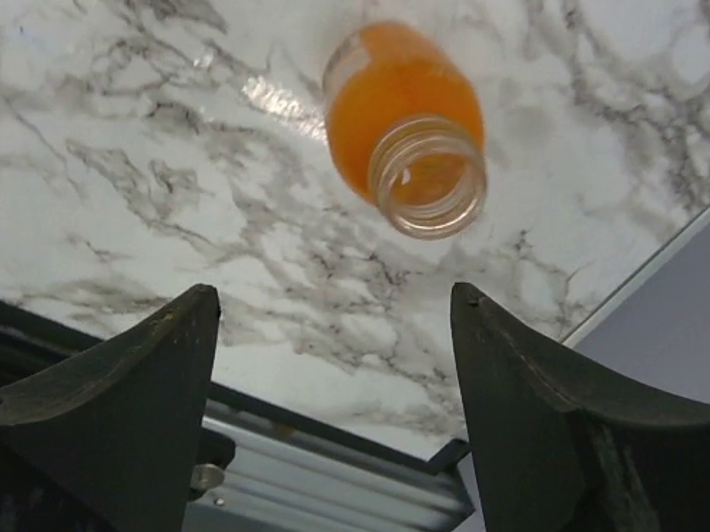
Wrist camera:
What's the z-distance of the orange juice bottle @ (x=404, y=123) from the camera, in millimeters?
193

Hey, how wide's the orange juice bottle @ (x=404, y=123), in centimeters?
6.0

